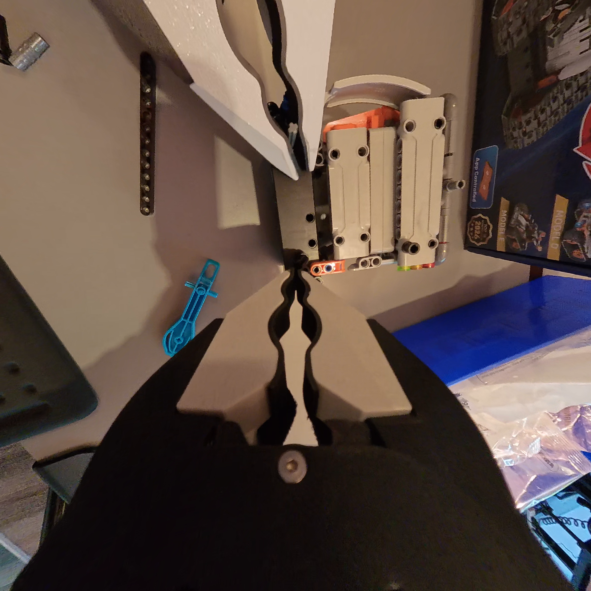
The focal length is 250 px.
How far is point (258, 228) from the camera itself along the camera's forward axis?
0.222 meters

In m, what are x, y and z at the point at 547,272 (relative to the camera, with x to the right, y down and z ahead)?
(0.320, -0.029, 0.316)

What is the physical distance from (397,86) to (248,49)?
0.405 feet

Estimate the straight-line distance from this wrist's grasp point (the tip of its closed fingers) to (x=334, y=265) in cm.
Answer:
2.6

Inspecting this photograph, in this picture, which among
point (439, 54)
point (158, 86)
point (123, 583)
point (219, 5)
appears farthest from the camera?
point (439, 54)

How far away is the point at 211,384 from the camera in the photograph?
0.229 feet

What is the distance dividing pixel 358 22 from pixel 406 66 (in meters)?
0.050

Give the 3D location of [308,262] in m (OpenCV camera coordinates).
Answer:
(0.009, -0.022, 0.166)

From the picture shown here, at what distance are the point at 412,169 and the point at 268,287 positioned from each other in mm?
106

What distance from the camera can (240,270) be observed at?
0.755ft

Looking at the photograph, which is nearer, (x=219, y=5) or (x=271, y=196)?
(x=219, y=5)

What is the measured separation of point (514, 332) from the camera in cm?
22.4

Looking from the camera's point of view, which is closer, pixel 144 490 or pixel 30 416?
pixel 144 490

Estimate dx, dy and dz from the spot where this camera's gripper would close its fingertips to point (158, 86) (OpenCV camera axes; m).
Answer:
(-0.098, -0.134, 0.024)

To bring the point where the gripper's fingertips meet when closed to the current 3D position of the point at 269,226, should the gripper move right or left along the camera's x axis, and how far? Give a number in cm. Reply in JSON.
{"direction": "left", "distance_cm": 2.4}

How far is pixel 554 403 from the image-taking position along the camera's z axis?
197mm

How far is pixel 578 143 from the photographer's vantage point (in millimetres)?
163

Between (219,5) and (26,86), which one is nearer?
(219,5)

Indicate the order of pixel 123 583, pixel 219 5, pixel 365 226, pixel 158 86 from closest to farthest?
pixel 123 583 → pixel 219 5 → pixel 365 226 → pixel 158 86

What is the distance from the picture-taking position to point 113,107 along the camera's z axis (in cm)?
17.5

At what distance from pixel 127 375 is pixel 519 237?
37.6cm

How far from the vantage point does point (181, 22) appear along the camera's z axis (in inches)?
3.25

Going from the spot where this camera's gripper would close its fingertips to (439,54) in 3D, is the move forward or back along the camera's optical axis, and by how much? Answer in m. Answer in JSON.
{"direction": "forward", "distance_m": 0.057}

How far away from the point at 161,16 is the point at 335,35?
0.558ft

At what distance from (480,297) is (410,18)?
28.3 centimetres

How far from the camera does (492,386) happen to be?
206mm

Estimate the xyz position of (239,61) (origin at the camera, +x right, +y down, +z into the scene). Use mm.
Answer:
(-21, -89, 94)
